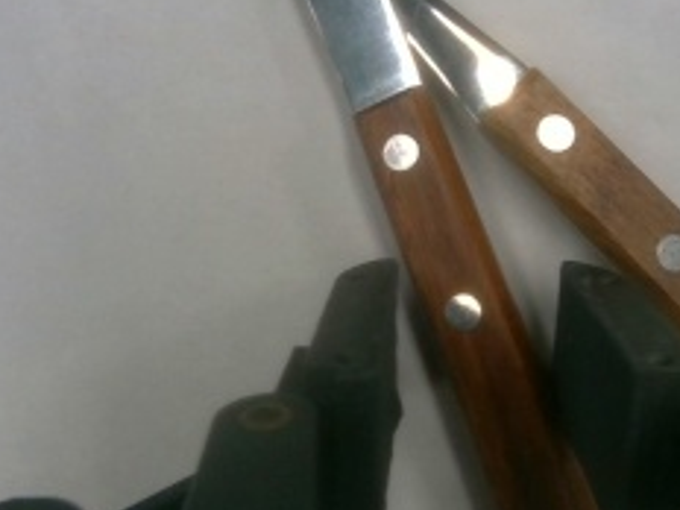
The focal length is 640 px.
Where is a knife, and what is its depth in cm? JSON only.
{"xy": [540, 490], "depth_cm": 8.9}
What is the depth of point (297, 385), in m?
0.07
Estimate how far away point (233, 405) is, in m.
0.07
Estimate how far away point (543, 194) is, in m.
0.11
